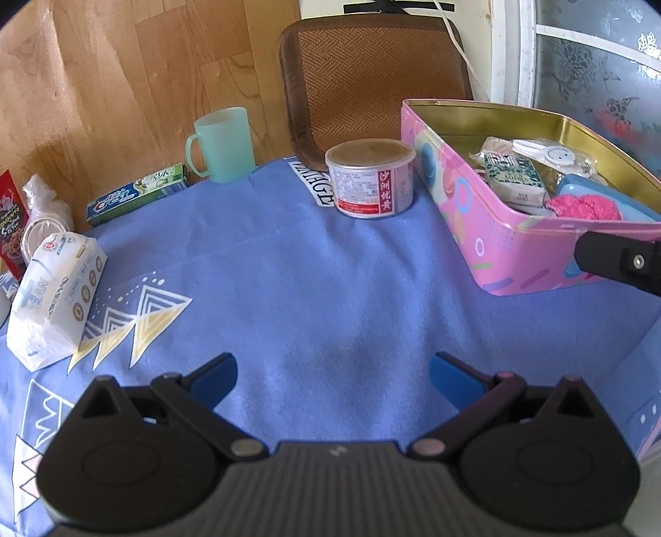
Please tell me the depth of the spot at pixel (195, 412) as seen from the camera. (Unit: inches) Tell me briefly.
It's roughly 2.7 in from the lens.
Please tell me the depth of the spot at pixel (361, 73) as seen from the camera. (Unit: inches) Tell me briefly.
It's roughly 16.5 in from the lens.
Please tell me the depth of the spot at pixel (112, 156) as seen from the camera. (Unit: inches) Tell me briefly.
It's roughly 15.6 in from the lens.
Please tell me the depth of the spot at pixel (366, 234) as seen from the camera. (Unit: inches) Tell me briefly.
It's roughly 10.1 in from the lens.
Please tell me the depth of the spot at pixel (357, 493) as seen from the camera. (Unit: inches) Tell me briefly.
It's roughly 1.8 in from the lens.
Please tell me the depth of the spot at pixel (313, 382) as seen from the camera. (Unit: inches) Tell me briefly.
It's roughly 6.7 in from the lens.
